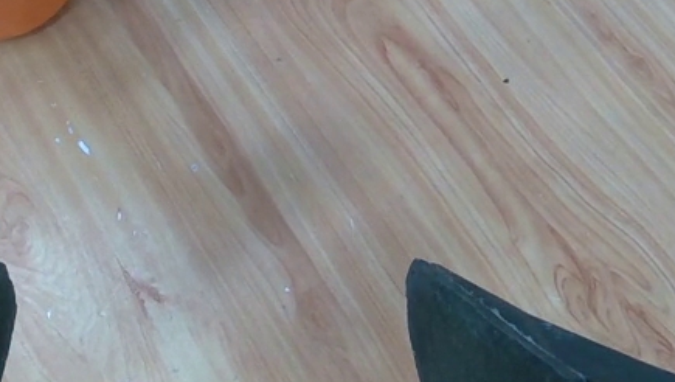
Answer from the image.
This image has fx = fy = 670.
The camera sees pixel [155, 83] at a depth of 30.7 cm.
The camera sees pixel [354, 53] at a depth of 31.6 cm.
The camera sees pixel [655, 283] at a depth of 30.0 cm.
